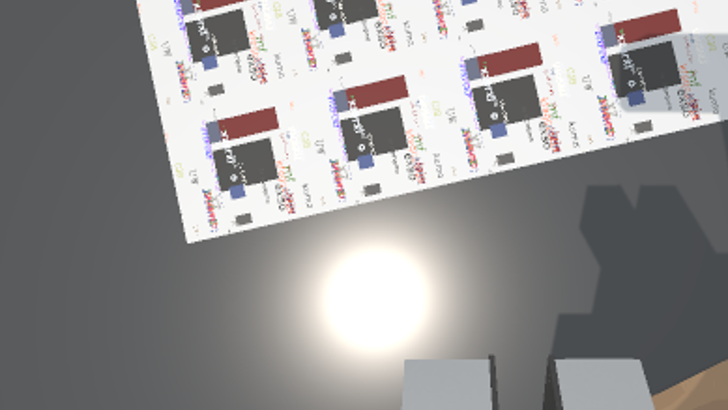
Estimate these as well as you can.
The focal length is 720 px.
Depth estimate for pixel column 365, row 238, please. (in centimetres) Roughly 31.6 centimetres
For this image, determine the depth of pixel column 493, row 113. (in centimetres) Roughly 30.6 centimetres
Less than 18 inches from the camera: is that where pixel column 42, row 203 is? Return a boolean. True
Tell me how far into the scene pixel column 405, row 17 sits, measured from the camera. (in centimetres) Roughly 31.3 centimetres
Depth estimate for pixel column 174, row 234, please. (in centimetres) Roughly 33.3 centimetres
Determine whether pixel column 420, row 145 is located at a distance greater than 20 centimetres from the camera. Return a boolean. True
